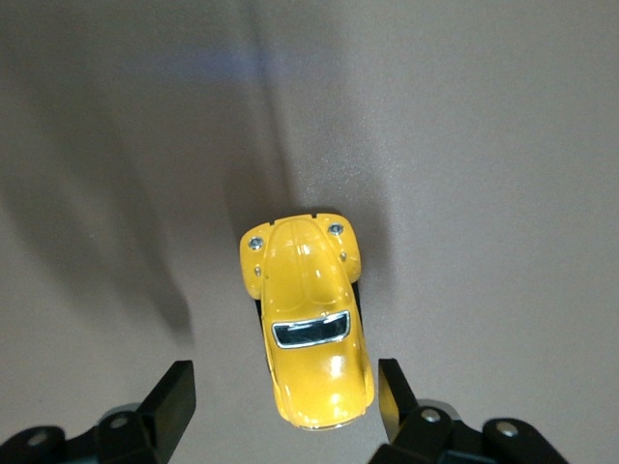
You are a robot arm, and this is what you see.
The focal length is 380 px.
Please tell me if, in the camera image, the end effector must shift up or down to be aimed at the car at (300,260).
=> up
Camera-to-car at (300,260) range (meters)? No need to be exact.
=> 0.14
